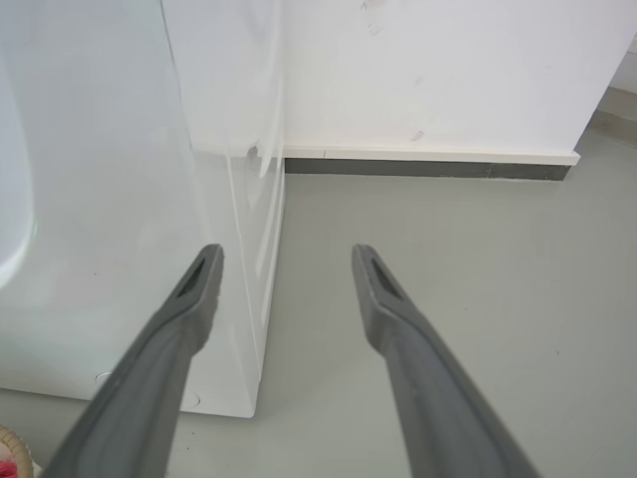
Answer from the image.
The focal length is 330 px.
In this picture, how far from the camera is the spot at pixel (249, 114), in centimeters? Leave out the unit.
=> 28.4
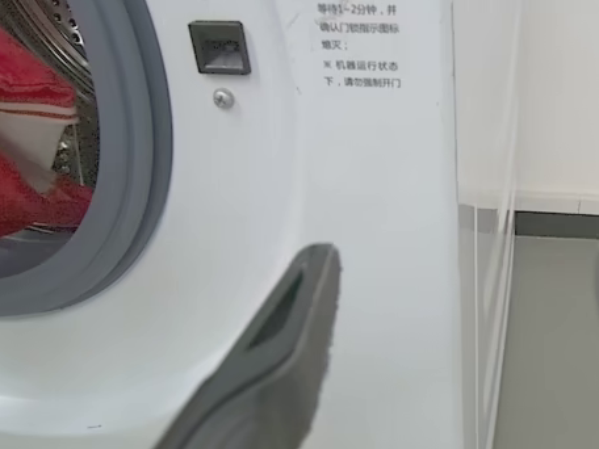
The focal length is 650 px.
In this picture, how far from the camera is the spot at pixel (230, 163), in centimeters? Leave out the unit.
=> 31.3
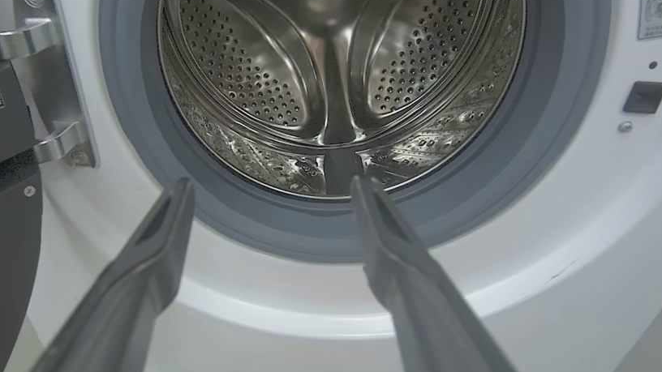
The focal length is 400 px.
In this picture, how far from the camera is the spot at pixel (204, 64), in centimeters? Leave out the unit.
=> 65.9
